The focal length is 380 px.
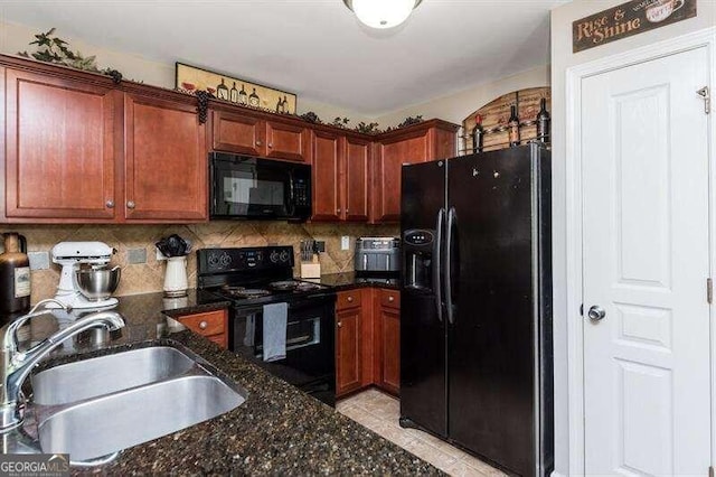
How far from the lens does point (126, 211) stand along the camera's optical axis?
2.18m

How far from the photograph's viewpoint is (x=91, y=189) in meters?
2.07

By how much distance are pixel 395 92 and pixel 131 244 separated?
232 cm

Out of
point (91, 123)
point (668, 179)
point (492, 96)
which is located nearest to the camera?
point (668, 179)

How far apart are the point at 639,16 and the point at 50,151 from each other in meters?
2.91

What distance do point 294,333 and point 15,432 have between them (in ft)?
5.99

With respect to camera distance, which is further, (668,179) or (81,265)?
(81,265)

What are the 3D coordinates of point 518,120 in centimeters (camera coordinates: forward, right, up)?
(277, 117, 86)

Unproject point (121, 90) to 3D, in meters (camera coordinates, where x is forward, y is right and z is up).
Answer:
(2.15, -1.34, 0.84)

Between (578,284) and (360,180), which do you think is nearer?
(578,284)

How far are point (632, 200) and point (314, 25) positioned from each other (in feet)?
6.08

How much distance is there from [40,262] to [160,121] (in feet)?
3.47

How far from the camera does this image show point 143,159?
2234 millimetres

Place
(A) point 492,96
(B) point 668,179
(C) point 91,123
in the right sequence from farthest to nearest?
(A) point 492,96, (C) point 91,123, (B) point 668,179

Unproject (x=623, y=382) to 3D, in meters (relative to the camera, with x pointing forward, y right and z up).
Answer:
(1.80, 1.26, -0.68)

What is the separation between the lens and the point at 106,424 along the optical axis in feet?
3.46

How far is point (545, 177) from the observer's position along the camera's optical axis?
203 centimetres

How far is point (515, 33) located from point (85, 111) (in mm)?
2436

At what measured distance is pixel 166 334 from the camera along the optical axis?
1551 mm

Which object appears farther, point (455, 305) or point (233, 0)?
point (455, 305)

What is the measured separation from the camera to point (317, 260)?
334 centimetres

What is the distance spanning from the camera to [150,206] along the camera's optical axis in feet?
7.43

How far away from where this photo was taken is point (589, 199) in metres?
1.89
